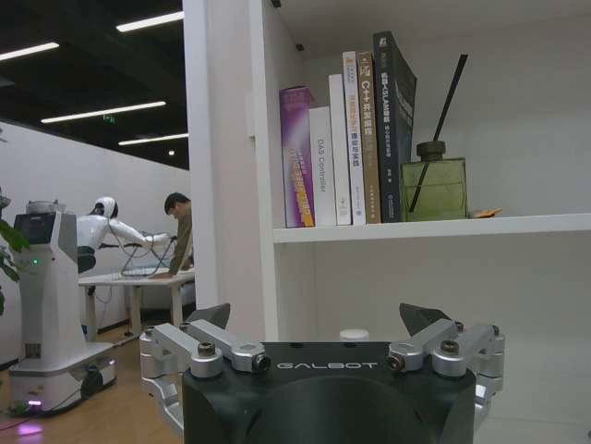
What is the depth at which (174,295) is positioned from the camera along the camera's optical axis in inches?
117.97

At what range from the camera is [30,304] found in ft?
7.439

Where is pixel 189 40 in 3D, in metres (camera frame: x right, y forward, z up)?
(-0.227, 0.775, 0.396)

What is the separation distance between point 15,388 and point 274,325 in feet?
8.400

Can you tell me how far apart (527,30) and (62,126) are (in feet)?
25.920

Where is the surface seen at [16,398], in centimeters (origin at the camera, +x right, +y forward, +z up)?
(-170.2, 222.0, -104.4)

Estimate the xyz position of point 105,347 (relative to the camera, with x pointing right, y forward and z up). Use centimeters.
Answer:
(-139.0, 264.8, -88.2)

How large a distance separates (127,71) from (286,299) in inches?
226.22

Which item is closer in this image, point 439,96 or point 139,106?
point 439,96

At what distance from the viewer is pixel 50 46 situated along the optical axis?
4.566 meters

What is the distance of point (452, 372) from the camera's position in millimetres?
128

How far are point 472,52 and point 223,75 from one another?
1.578ft

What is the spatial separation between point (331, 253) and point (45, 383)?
2331 millimetres

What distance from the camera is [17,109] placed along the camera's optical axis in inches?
251.36

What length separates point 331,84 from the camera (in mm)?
508

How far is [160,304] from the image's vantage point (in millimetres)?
4533

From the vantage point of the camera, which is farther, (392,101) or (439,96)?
(439,96)

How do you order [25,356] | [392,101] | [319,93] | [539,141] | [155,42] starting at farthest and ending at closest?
[155,42] → [25,356] → [319,93] → [539,141] → [392,101]

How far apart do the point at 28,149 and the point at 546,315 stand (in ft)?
13.959

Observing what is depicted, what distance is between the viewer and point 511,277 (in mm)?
621

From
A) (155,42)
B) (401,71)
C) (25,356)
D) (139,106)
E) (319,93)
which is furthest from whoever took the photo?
(139,106)

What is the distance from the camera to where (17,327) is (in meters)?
3.151

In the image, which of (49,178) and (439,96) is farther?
(49,178)
